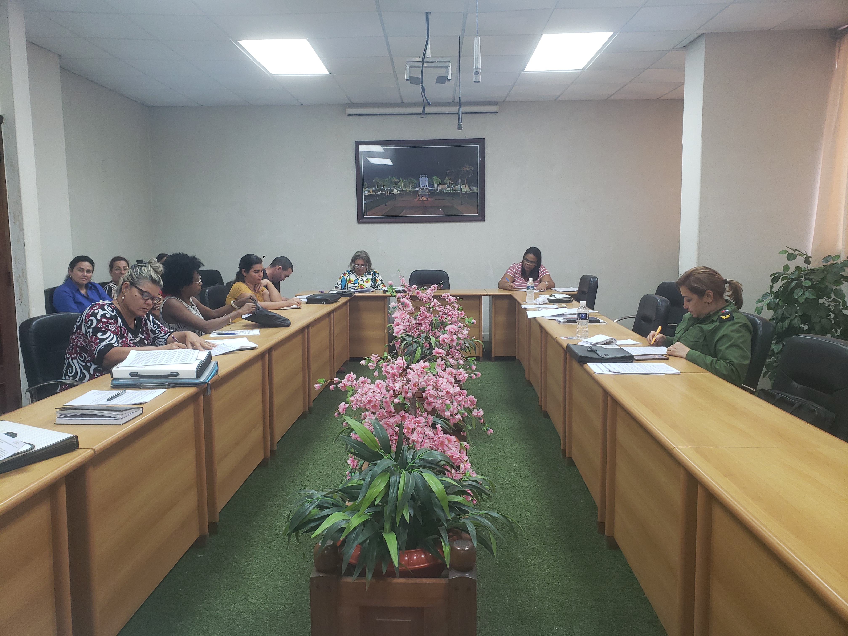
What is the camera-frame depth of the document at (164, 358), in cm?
273.6
